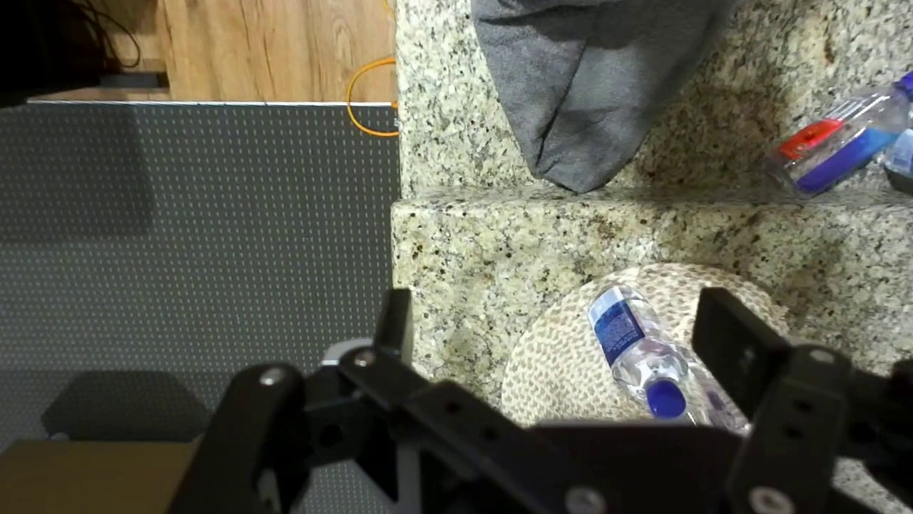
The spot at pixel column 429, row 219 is 0 mm above the work surface.
